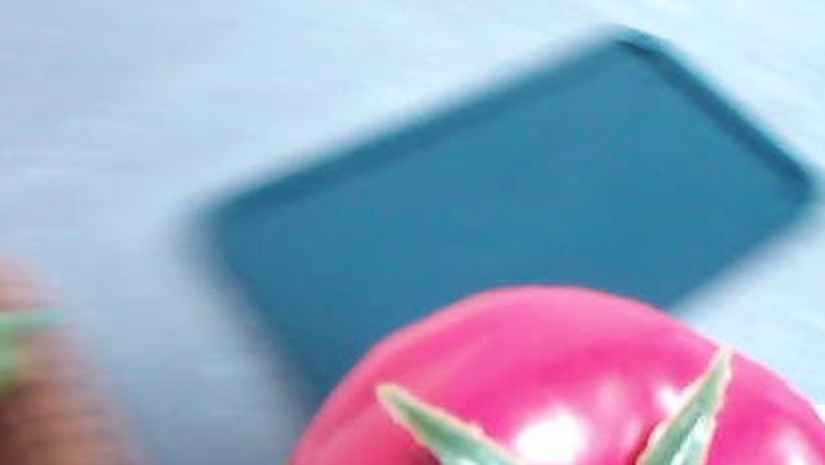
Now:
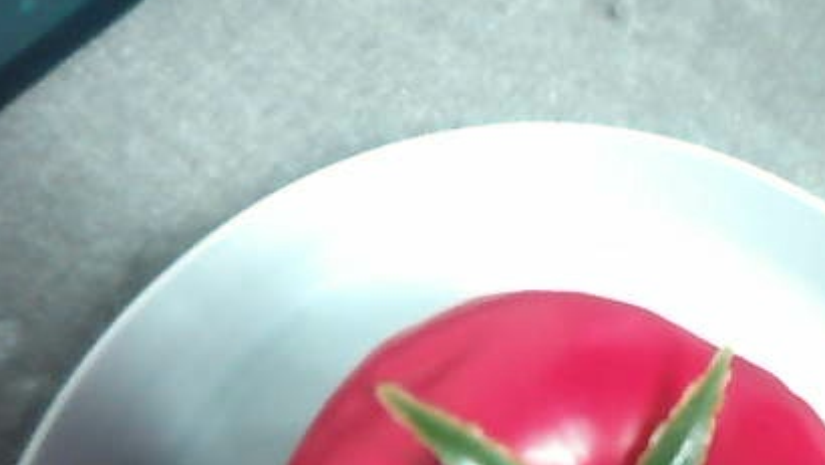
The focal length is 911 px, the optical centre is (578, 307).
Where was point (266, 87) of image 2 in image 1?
hidden
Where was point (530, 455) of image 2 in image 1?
moved
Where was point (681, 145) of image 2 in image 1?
out of view
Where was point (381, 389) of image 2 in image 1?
moved
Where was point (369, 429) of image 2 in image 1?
moved
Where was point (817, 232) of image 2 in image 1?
out of view
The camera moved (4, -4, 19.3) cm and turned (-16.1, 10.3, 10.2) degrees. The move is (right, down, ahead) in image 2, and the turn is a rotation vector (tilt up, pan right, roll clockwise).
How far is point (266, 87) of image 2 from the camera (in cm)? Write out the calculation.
Match in image 1: hidden, so can't triangulate
Estimated depth ≈ 19.3 cm
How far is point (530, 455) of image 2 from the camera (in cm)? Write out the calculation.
Match in image 1: it moved, so can't triangulate
Estimated depth ≈ 9.2 cm
